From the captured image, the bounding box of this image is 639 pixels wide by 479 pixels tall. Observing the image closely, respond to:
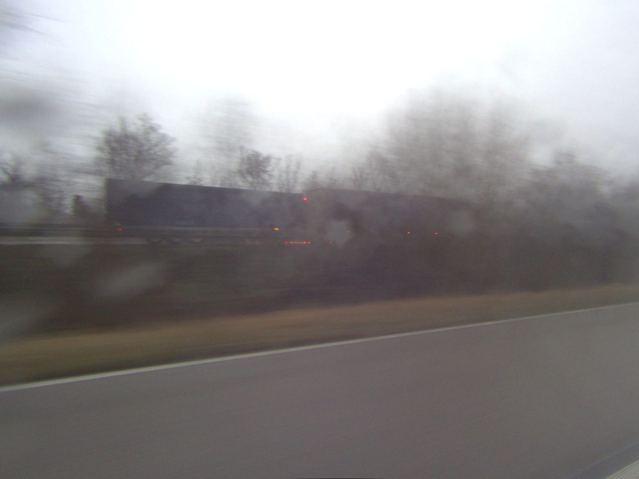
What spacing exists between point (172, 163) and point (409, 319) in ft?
32.8

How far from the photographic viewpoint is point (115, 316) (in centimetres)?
843

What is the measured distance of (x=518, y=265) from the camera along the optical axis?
14633mm

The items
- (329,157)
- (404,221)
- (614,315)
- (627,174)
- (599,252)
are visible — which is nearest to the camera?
(614,315)

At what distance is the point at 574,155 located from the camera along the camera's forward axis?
58.2 ft

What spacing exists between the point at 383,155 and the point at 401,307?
351 inches

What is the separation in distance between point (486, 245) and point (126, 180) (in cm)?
1225

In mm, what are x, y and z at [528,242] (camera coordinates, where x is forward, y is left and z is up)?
(15188, -8341, -136)

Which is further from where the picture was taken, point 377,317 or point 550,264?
point 550,264

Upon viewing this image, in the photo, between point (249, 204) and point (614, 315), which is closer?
point (614, 315)

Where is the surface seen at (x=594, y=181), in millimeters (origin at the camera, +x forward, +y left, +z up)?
(18177, -13240, 2711)

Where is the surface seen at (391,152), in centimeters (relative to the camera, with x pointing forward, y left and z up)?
(1339, -249, 286)

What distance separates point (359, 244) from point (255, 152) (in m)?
4.56

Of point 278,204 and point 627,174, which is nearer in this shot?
point 278,204

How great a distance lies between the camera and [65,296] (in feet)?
28.5

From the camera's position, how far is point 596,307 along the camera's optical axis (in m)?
8.94

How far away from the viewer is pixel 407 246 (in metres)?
12.5

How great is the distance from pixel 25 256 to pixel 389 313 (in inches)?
304

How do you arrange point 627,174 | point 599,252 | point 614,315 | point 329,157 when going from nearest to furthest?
point 614,315 < point 329,157 < point 599,252 < point 627,174

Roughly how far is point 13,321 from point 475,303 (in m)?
10.1

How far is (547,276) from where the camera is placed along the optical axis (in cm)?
1516

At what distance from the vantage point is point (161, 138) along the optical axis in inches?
500

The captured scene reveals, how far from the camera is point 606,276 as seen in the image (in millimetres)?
17150
